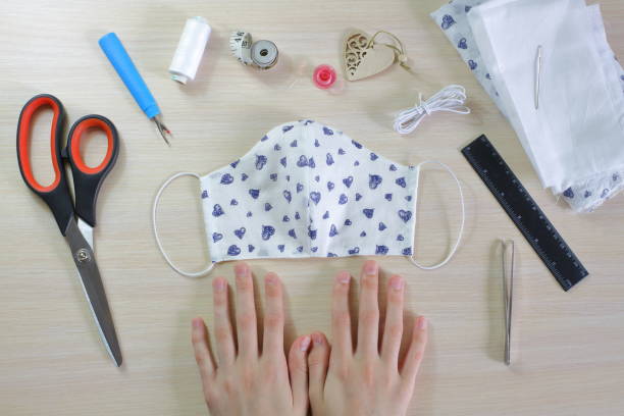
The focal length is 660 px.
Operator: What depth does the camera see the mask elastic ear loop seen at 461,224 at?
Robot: around 59.9 centimetres
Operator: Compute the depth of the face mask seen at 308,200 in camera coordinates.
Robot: around 56.6 centimetres
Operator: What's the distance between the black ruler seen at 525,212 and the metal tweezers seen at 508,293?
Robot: around 7.5 centimetres
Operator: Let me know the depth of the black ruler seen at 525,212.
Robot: around 59.8 centimetres
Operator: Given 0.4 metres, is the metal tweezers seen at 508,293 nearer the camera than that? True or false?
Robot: false
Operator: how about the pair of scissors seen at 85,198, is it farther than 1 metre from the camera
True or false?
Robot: false
